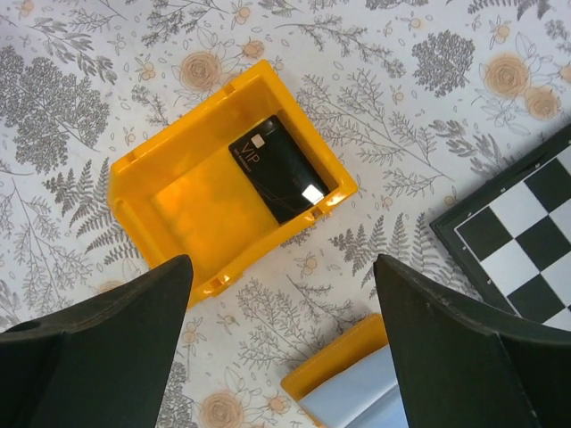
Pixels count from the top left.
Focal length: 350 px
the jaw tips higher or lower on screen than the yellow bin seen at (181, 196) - Lower.
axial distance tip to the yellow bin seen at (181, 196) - 14.9 cm.
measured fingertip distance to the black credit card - 18.4 cm.
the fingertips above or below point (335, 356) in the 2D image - Above.
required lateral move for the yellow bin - Left.
